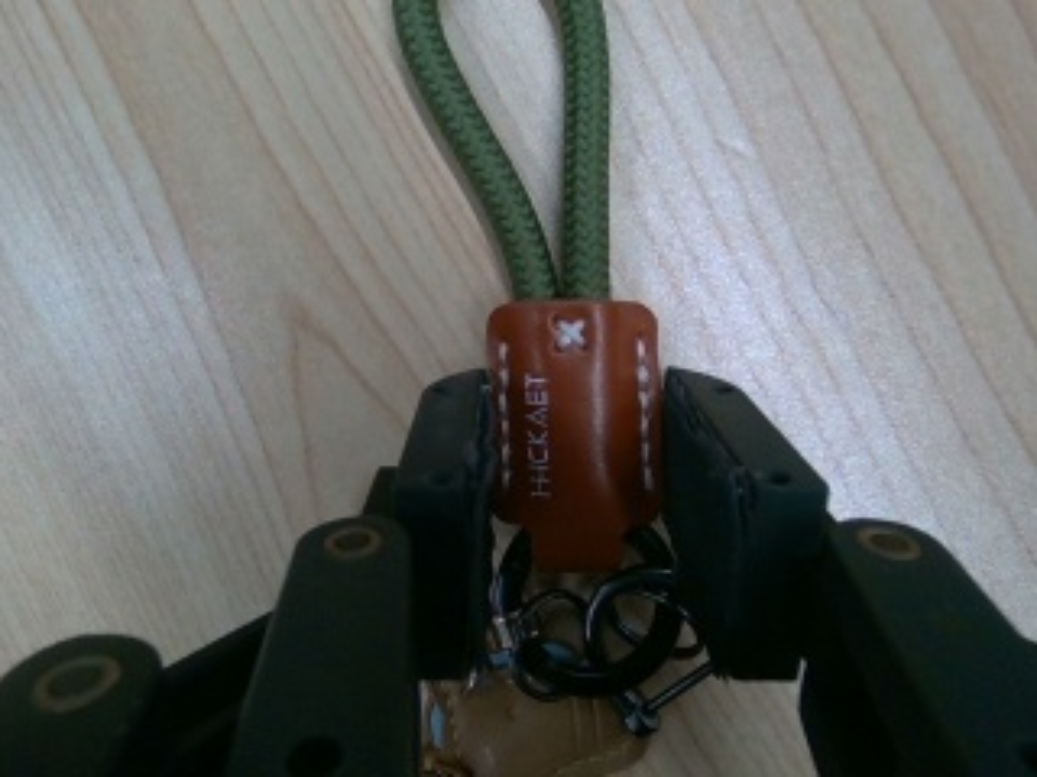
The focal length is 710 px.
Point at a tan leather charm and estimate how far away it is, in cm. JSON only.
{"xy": [571, 348], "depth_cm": 8.5}
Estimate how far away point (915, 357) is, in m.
0.107
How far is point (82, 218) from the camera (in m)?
0.115
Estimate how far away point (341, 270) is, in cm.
11.3
